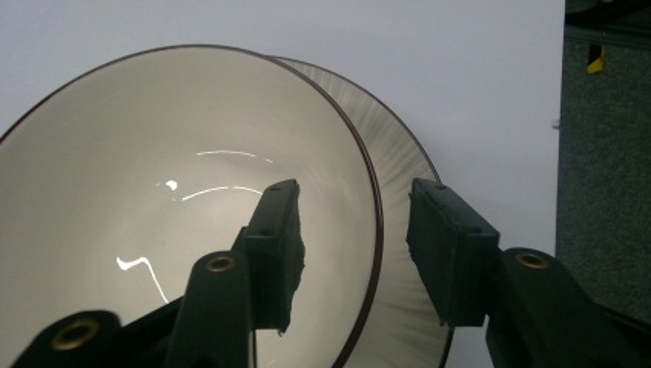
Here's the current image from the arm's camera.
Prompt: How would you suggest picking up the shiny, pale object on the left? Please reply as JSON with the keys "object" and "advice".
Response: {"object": "cream bowl with a dark rim", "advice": "Grip it gently but firmly by the rim, lift it slowly and keep it level, and avoid knocking it against the item beneath."}

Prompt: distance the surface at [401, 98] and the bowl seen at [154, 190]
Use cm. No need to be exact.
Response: 14

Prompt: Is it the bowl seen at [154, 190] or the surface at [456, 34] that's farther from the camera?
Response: surface at [456, 34]

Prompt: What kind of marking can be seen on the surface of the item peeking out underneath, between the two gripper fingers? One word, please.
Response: Streaks

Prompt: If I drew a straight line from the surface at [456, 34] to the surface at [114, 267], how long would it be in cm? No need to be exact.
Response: 22

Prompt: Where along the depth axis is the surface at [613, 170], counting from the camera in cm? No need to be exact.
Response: 81

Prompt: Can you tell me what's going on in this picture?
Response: Two dark gripper fingers are poised around the edge of a glossy cream bowl with a dark rim, which sits over another round dish on a white surface.

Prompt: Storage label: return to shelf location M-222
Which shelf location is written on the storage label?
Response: Shelf location M-222

